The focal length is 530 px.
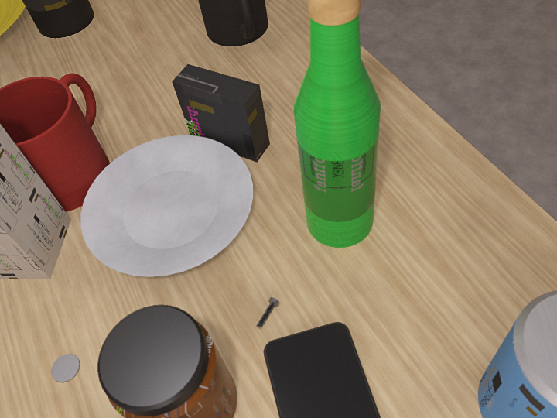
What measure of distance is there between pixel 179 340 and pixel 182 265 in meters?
0.14

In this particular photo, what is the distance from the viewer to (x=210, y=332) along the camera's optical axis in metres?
0.43

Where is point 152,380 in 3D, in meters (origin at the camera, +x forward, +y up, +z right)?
(0.303, -0.097, -0.072)

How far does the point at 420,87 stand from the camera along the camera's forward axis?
178.1 cm

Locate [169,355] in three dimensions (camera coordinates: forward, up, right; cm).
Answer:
(31.0, -8.6, -6.3)

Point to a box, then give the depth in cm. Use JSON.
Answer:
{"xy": [223, 110], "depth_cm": 48.7}

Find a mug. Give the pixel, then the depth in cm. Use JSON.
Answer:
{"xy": [227, 8], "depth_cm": 60.0}

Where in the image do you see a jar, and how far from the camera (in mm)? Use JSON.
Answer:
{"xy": [167, 375], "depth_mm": 303}

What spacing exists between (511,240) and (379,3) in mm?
1846

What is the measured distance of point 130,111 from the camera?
1.946ft

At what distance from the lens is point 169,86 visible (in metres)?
0.61

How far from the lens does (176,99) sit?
1.958 ft

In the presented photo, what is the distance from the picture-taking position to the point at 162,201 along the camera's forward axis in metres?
0.51

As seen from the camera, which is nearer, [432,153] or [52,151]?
[52,151]

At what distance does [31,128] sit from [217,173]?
194mm

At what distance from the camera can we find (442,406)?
37.6cm

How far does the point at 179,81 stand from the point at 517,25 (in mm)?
1804

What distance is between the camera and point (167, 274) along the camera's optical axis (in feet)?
1.46

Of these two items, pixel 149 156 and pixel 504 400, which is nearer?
pixel 504 400

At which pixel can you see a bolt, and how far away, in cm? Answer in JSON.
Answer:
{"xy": [268, 311], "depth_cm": 42.6}
